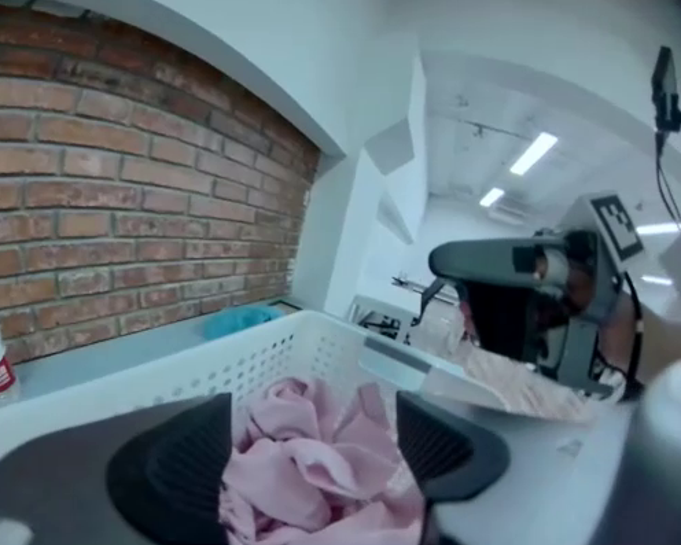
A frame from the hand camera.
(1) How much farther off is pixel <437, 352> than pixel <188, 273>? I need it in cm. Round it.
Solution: 207 cm more distance.
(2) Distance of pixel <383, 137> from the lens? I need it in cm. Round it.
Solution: About 81 cm from the camera.
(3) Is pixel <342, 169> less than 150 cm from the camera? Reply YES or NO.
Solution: YES
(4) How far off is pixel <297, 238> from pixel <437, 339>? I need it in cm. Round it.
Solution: Somewhere around 293 cm.
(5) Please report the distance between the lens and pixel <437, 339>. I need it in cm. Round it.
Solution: 299 cm from the camera.
